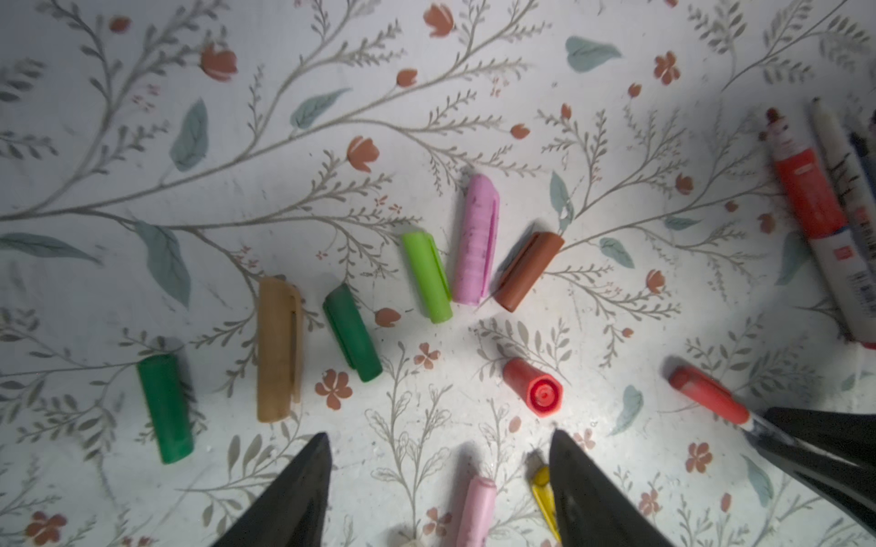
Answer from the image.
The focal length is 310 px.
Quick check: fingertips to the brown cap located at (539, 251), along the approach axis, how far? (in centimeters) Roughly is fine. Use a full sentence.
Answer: The forward distance from the fingertips along the gripper's axis to the brown cap located at (539, 251) is 8 cm.
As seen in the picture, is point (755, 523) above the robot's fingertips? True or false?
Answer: False.
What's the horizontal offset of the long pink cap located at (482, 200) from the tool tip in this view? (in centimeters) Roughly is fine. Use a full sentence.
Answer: Relative to the jaws, the side-to-side position of the long pink cap located at (482, 200) is 2 cm to the right.
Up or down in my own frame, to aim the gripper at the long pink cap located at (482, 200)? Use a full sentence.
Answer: In the tool frame, the vertical direction toward the long pink cap located at (482, 200) is up.
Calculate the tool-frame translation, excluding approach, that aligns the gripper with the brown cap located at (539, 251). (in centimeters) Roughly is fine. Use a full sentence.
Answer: The in-plane displacement from the gripper axis to the brown cap located at (539, 251) amounts to 5 cm to the right and 3 cm up.
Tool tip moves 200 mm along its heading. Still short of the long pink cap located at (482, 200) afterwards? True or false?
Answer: false
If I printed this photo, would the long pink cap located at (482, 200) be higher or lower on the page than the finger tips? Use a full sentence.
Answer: The long pink cap located at (482, 200) is higher in the photo.
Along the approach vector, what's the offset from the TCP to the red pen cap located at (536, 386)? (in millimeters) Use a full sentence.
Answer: Only counting the approach direction, the red pen cap located at (536, 386) is forward of the fingertip plane by 33 mm.
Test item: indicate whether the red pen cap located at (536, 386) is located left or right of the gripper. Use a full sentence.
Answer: For alignment with the red pen cap located at (536, 386), the direction of travel is right.
